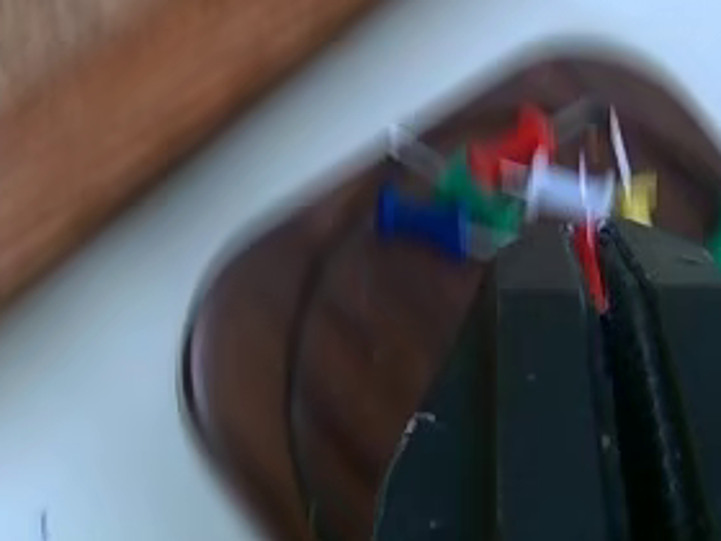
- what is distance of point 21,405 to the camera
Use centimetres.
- 13.2 centimetres
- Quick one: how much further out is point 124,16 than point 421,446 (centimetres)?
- 7.0 centimetres
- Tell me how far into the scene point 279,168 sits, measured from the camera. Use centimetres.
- 14.7 centimetres
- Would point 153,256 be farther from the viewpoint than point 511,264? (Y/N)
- Y
